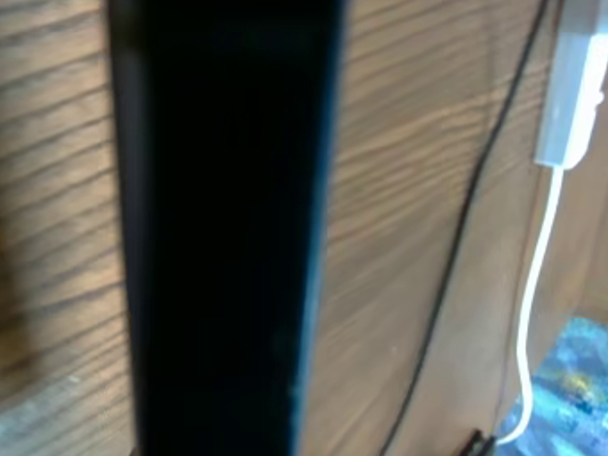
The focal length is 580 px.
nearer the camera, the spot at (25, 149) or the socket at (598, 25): the spot at (25, 149)
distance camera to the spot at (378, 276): 0.31 meters
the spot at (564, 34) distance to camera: 0.45 meters
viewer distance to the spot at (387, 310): 0.33 meters
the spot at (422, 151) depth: 0.31 meters
